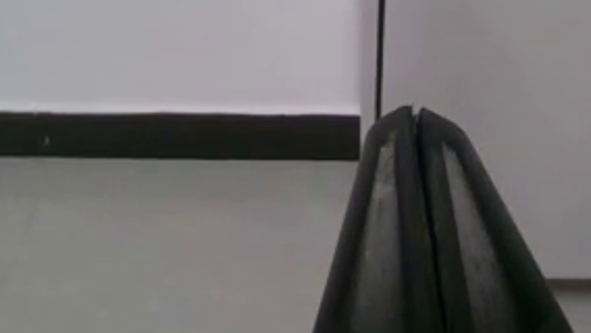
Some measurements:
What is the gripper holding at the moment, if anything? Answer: Nothing
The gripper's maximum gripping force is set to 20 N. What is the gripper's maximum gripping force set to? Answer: 20 N
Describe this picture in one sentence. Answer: A dark two-fingered gripper with its tips together points towards plain pale surfaces, with a dark horizontal strip on the left and a thin dark vertical line near the top.
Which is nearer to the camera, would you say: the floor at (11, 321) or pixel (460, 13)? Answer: Pixel (460, 13).
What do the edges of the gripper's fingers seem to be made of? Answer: Black rubber or plastic
